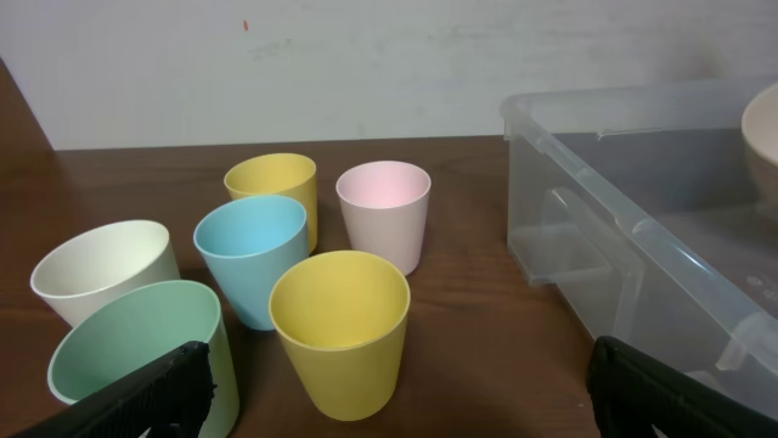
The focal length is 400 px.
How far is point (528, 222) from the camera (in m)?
0.321
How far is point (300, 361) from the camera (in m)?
0.201
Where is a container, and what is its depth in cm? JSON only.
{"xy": [644, 223], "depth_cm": 17.9}
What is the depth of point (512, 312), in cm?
31.0
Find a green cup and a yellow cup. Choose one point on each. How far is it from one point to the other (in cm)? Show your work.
Green cup: at (165, 315), depth ≈ 23.3 cm
Yellow cup: at (342, 293), depth ≈ 25.2 cm
Gap across the image ≈ 10.3 cm
Depth gap = 25.2 − 23.3 = 1.9 cm
Total distance = √(gap across the image² + depth gap²) = √(10.3² + 1.9²) = 10.5 cm
